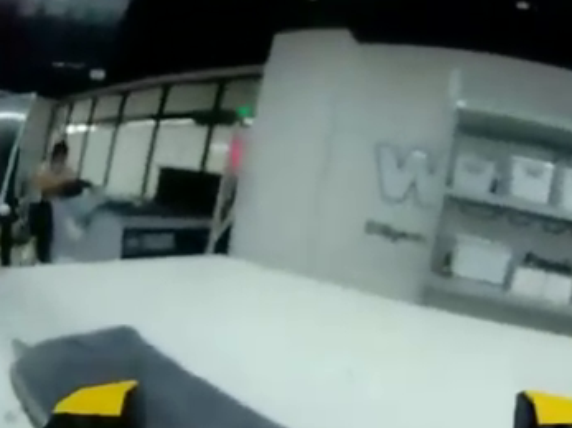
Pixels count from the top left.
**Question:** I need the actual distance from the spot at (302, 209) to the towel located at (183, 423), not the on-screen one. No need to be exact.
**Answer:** I get 2.7 metres.

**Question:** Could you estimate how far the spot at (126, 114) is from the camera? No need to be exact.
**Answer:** Depth: 4.9 metres.

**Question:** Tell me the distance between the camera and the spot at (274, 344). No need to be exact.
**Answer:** 0.5 metres, roughly.

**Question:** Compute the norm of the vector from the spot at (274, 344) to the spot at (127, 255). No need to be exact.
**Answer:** 2.1 metres or so.

